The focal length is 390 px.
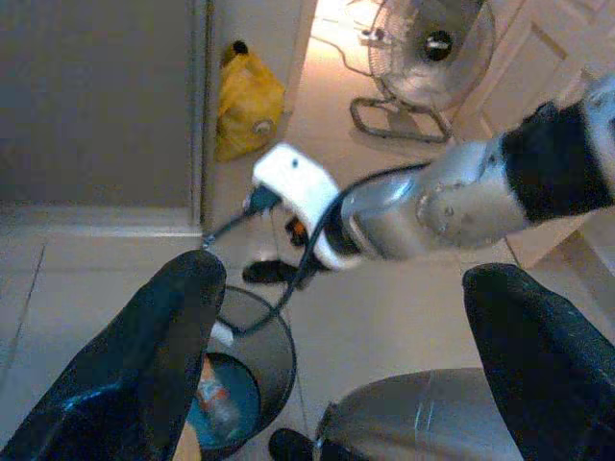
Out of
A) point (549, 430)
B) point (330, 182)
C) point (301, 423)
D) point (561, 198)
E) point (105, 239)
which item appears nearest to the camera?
point (549, 430)

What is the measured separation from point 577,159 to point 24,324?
0.977 m

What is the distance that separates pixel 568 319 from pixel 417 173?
0.203 metres

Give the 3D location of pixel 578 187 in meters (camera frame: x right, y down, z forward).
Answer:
(0.133, -0.022, 0.194)

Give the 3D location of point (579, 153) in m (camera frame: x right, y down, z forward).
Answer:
(0.131, -0.039, 0.189)

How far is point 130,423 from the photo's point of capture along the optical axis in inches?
2.38

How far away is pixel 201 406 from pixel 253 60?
32.08 inches

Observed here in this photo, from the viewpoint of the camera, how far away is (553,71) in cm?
102.1

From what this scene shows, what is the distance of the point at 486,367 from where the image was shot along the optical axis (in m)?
0.090

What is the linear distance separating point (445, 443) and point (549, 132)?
205 mm

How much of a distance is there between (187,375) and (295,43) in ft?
3.507

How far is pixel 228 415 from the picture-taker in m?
0.740

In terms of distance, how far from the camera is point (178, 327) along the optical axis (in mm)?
73

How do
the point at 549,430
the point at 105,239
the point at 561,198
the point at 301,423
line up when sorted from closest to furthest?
the point at 549,430, the point at 561,198, the point at 301,423, the point at 105,239

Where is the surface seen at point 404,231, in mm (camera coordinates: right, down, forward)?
(63, 0, 264)

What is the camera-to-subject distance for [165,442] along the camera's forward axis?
2.81 inches

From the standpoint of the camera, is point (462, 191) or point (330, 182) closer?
point (462, 191)

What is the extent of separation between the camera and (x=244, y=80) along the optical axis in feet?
3.308

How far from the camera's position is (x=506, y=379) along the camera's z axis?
0.081 metres

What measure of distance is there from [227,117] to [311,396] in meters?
0.724

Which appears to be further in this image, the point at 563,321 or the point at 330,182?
the point at 330,182

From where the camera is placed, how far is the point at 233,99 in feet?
3.331
